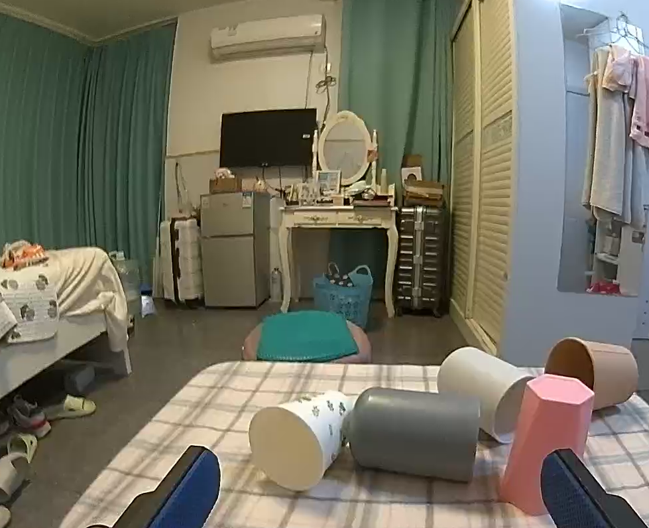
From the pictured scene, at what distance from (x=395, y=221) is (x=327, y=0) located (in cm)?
192.5

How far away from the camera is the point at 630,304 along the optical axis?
129.6 centimetres

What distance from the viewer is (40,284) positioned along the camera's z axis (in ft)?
3.87

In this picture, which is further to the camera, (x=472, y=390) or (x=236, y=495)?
(x=472, y=390)

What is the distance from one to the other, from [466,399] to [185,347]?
79.36 inches

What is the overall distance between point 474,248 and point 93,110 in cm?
347.4

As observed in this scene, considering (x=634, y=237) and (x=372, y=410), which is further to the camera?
(x=634, y=237)

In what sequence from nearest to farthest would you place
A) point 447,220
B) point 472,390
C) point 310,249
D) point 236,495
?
point 236,495
point 472,390
point 447,220
point 310,249

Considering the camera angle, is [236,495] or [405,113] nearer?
[236,495]

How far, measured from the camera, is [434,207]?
2491 mm

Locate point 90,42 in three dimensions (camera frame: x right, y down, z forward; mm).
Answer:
(-2285, -2217, 3035)

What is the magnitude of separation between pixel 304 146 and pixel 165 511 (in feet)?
9.77

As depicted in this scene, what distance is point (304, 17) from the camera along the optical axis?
269.2cm

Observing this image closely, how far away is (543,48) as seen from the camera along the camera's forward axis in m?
1.21

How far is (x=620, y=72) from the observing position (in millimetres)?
1100

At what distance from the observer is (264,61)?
9.504 feet

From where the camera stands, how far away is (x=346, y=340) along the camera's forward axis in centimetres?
76.7

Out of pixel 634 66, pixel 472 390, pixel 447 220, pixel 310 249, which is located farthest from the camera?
pixel 310 249

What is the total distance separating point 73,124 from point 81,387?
270.1 centimetres

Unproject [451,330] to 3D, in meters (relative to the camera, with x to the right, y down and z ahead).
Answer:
(0.738, 0.379, 2.269)

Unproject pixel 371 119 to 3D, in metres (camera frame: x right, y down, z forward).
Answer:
(0.309, -1.049, 2.811)

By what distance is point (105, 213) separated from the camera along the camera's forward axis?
3335 mm

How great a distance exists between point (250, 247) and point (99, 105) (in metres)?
2.20
